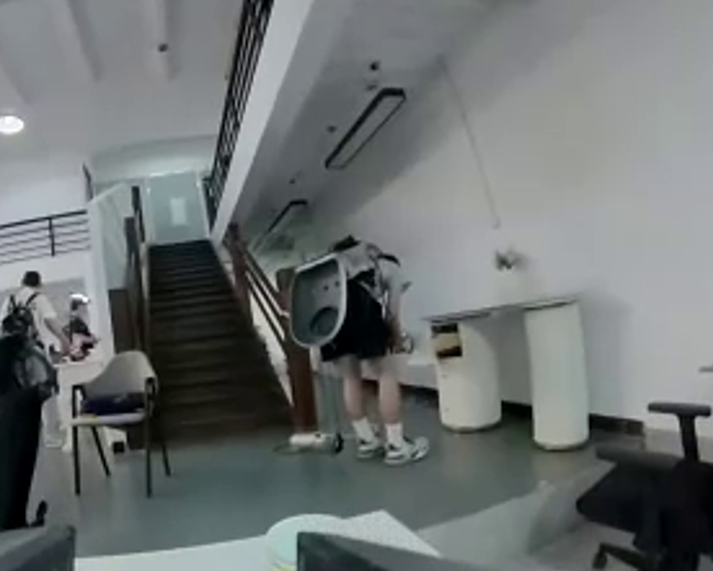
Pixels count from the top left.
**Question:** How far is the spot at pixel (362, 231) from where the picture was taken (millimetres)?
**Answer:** Around 4073 millimetres.

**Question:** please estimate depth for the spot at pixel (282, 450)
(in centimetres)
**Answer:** Around 240.5 centimetres.

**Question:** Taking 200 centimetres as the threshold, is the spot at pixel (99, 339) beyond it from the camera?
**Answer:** Yes.

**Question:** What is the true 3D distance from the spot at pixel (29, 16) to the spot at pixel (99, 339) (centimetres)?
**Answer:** Around 241.9 centimetres.

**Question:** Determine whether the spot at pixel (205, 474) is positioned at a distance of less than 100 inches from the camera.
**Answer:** Yes.

